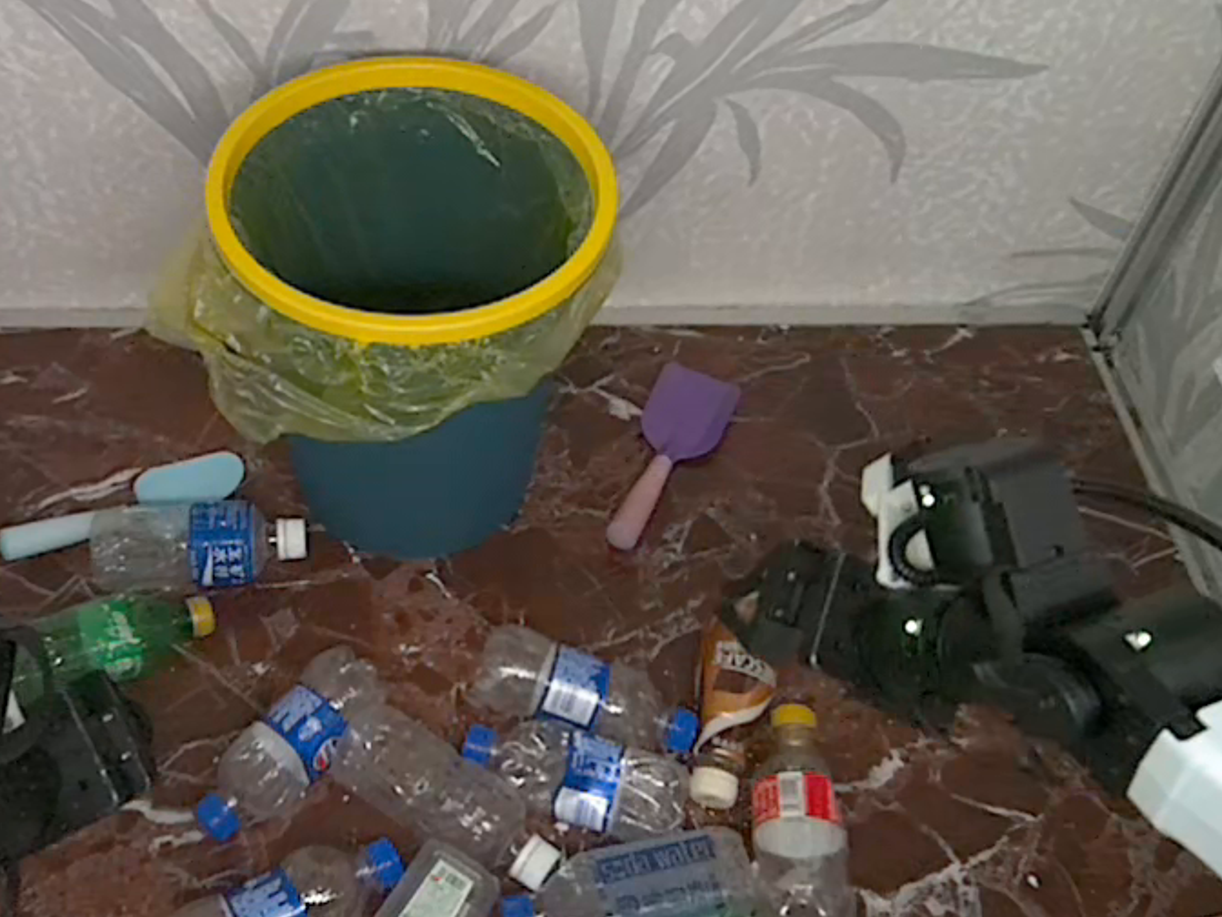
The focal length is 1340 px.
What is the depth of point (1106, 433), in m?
1.171
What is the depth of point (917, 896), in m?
0.898
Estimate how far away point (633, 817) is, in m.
0.917
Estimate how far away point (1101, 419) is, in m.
1.175
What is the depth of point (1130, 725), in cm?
53.2
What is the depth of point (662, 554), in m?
1.074
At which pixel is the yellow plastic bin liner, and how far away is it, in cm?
(288, 382), 87.9 cm
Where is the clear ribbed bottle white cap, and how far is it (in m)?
(404, 772), 0.880 m
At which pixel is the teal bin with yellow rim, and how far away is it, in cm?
(399, 250), 107.5 cm
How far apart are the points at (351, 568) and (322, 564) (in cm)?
2.3
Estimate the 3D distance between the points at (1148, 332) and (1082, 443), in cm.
17.3
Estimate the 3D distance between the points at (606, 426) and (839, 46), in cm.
36.3
